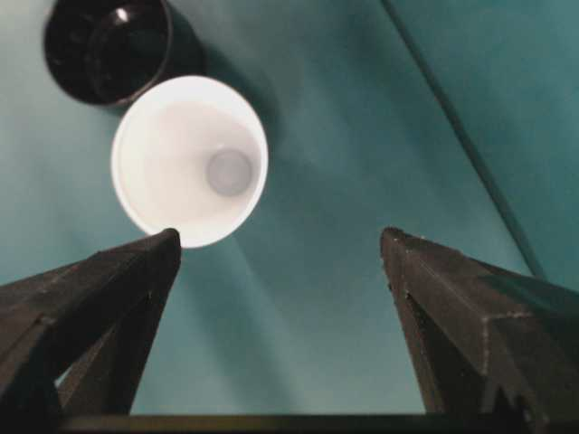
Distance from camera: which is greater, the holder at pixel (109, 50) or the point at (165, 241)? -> holder at pixel (109, 50)
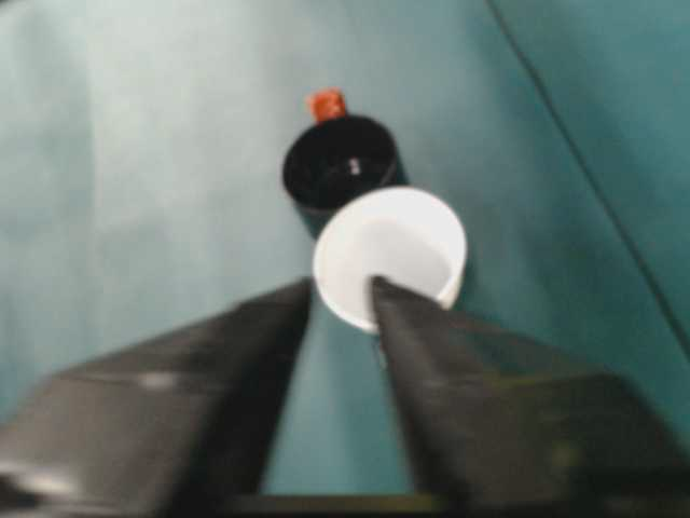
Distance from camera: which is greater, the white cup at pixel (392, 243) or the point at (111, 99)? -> point at (111, 99)
